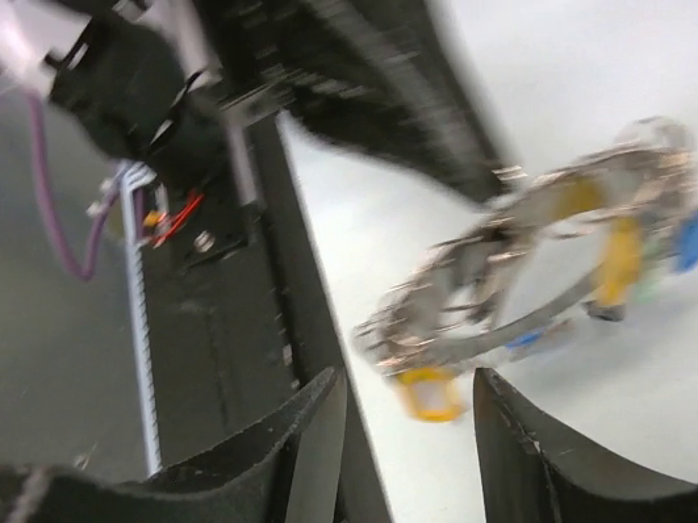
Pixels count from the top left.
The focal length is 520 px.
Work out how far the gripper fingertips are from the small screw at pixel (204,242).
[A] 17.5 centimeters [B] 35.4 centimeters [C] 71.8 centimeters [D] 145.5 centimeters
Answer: [B]
